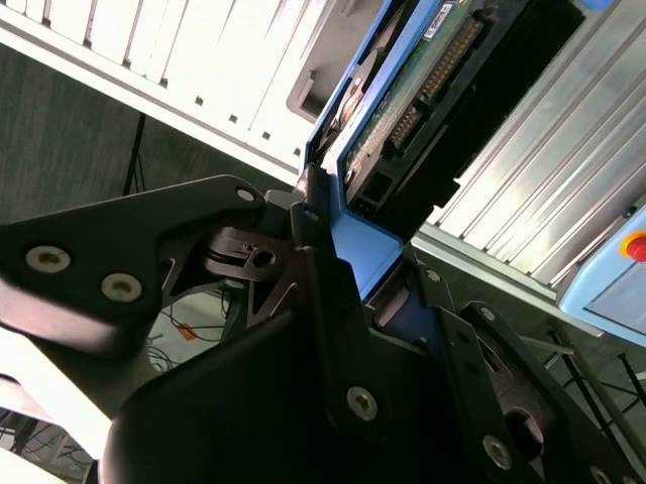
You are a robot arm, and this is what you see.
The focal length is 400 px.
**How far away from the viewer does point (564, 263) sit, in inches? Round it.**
Approximately 21 in

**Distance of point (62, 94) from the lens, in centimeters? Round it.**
Approximately 123 cm

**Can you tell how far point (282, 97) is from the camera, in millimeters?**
Approximately 425 mm

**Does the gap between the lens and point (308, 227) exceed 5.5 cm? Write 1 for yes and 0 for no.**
1

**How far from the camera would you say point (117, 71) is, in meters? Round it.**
Approximately 0.41 m

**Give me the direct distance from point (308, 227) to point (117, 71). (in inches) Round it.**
Approximately 16 in

